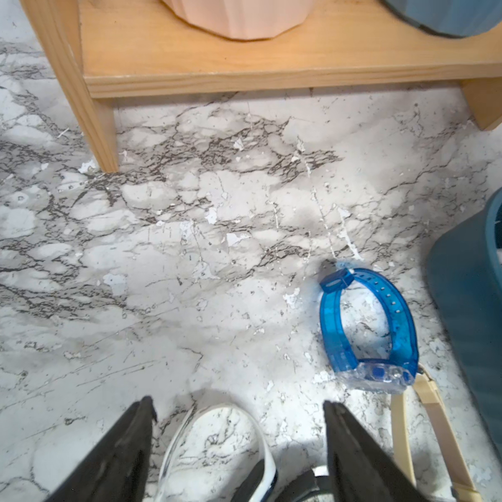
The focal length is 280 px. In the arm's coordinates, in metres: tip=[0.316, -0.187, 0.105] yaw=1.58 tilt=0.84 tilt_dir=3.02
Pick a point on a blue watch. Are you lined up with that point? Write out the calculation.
Blue watch: pixel (384, 375)
Where the gripper would land, going straight down: (216, 393)
Offset right in the picture ≈ 0.094 m
Offset up in the picture ≈ 0.010 m
Picture right, in the arm's axes = (cos(yaw), sin(yaw)) = (cos(1.58), sin(1.58)) = (-0.009, 1.000)
Picture up, in the arm's axes = (-sin(yaw), cos(yaw)) = (-1.000, -0.009)
Move = offset right × picture right + offset up × picture up = 0.094 × (-0.009, 1.000) + 0.010 × (-1.000, -0.009) = (-0.011, 0.094) m
Goal = tip + move = (0.316, -0.187) + (-0.011, 0.094) = (0.305, -0.093) m
Length of the move = √((-0.011)² + 0.094²) = 0.095 m
Lined up (within 0.02 m)? 0.095 ≥ 0.02, so no
